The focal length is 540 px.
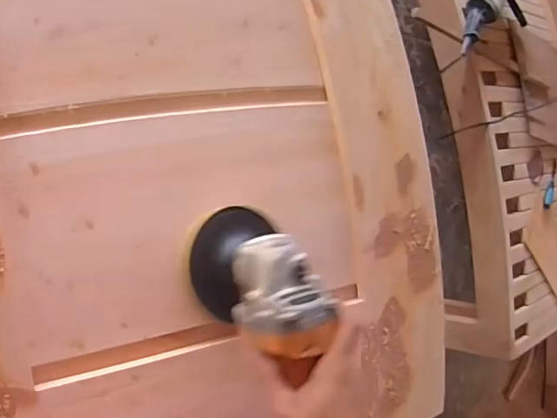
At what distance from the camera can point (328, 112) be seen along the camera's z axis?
1.895 ft

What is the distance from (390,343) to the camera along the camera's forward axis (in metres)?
0.602

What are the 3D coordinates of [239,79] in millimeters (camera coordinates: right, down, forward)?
(-33, -128, 525)

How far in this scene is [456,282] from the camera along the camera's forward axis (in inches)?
88.97

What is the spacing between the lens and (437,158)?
2146 millimetres

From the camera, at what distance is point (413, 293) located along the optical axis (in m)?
0.625

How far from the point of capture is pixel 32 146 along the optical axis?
0.407 meters

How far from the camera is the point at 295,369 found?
1.349 feet

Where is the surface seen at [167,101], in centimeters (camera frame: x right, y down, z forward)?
(-9.8, -10.0, 48.1)

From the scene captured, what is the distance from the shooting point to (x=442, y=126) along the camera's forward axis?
83.60 inches

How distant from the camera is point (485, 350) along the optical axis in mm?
1664
